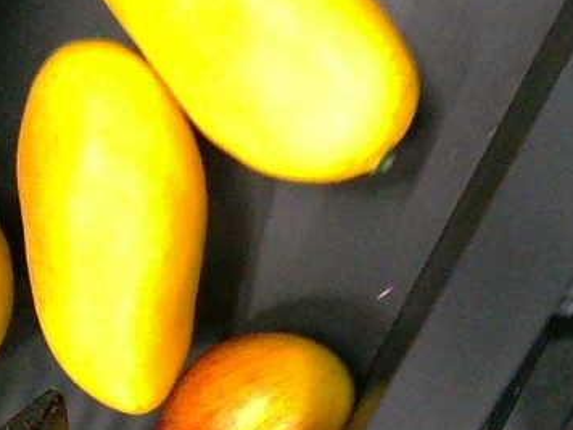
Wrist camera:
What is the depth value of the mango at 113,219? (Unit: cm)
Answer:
19.3
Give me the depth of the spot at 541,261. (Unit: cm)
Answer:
16.3
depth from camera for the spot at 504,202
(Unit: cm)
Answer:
16.2
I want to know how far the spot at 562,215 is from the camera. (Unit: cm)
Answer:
16.0
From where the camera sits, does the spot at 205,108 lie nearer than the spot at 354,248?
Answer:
Yes.
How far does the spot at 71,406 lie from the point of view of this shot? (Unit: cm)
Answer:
26.0
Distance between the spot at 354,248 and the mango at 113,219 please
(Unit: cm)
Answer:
8.7
